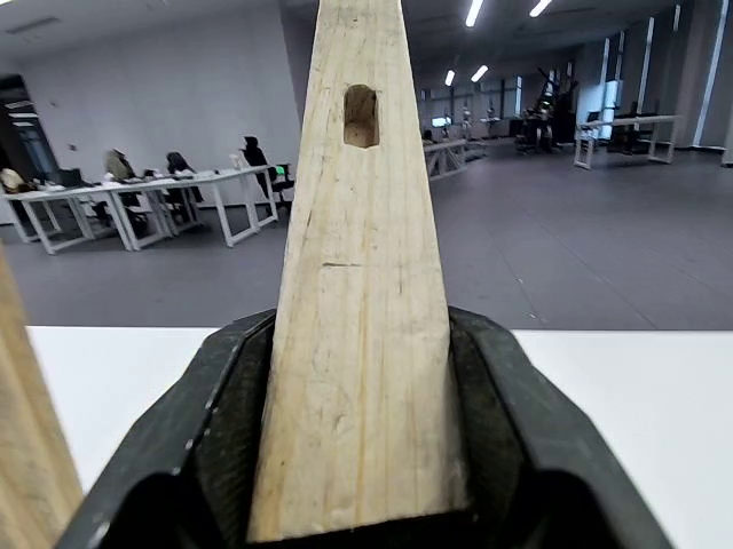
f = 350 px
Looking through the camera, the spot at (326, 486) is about six centimetres away.
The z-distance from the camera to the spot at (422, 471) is seven centimetres.
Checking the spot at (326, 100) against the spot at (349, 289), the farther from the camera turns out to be the spot at (326, 100).
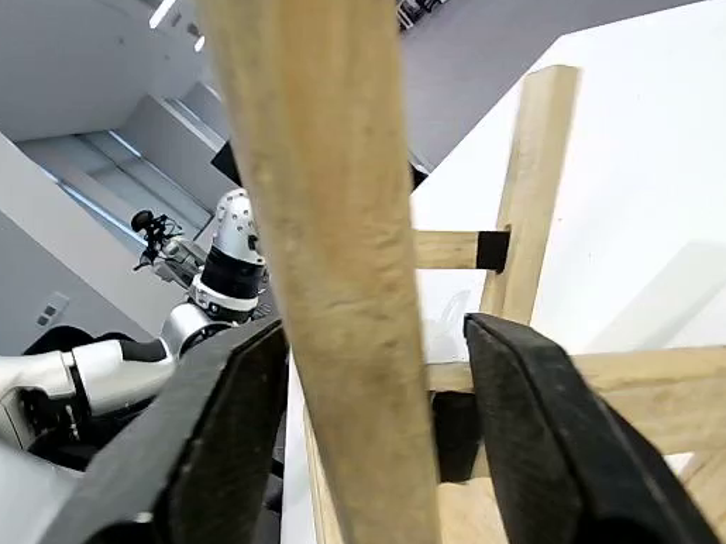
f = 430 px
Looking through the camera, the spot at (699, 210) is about twenty-eight centimetres away.
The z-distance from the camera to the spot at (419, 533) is nine centimetres.
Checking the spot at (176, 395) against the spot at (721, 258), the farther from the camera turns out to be the spot at (721, 258).
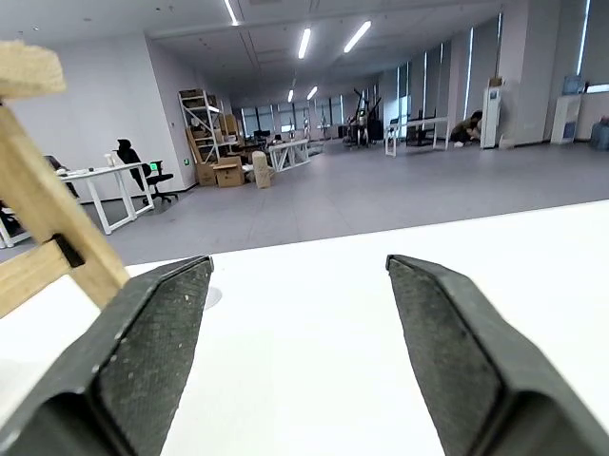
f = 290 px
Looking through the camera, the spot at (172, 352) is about seven centimetres away.
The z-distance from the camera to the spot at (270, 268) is thirty-nine centimetres.
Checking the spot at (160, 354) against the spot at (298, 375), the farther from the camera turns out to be the spot at (298, 375).
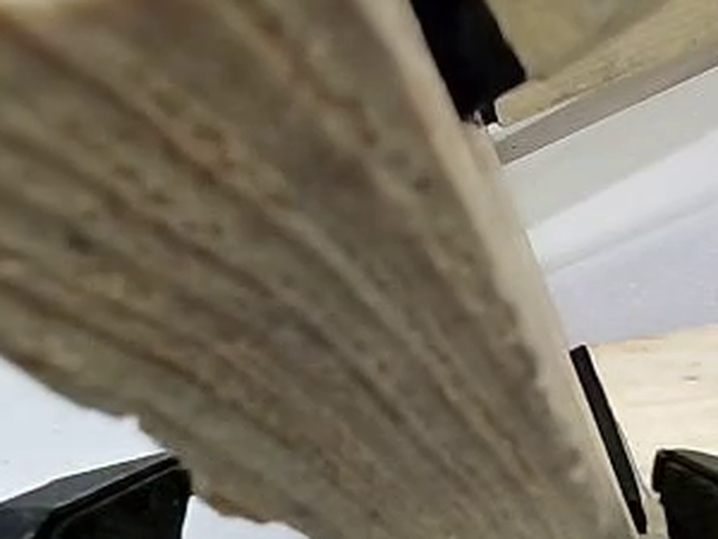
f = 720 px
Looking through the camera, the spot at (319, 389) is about six centimetres away.
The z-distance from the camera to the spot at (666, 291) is eighteen centimetres.
